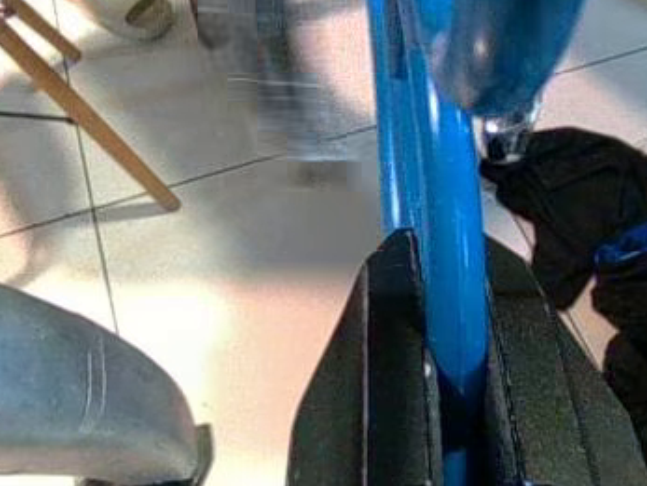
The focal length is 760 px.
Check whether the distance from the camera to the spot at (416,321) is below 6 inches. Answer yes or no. yes
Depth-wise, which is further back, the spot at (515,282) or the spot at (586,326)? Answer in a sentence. I'd go with the spot at (586,326).
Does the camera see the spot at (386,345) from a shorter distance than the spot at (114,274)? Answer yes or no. yes
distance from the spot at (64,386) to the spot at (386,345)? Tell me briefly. Just about 15.1 inches.
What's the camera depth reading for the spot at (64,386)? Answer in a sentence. The depth is 16.8 inches.
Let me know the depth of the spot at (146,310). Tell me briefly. About 39.5 inches from the camera.
